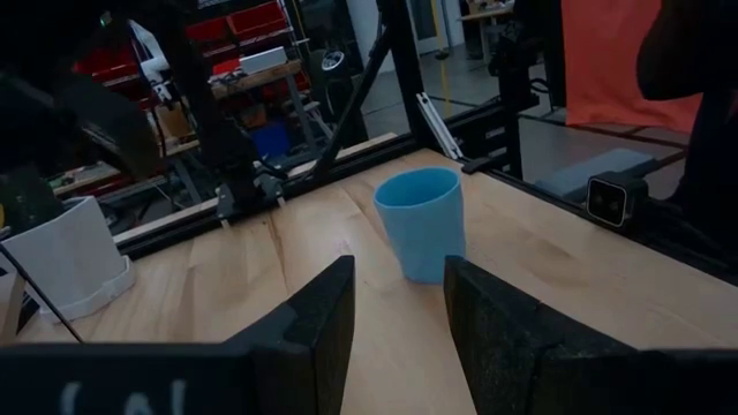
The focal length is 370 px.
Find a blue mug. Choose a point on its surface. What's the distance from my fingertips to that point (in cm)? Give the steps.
Where the fingertips would meet: pixel (406, 276), depth ≈ 11.0 cm
Blue mug: pixel (421, 223), depth ≈ 34.6 cm
Forward = object depth - fingertip depth = 34.6 - 11.0 = 23.6 cm
Right of the fingertips ≈ 3.6 cm
Down from the fingertips ≈ -0.8 cm
Straight-line distance = sqrt(forward^2 + right^2 + down^2) = sqrt(23.6^2 + 3.6^2 + (-0.8)^2) = 23.9 cm
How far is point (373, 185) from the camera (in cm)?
67.0
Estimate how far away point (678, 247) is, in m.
0.33
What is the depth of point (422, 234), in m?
0.35
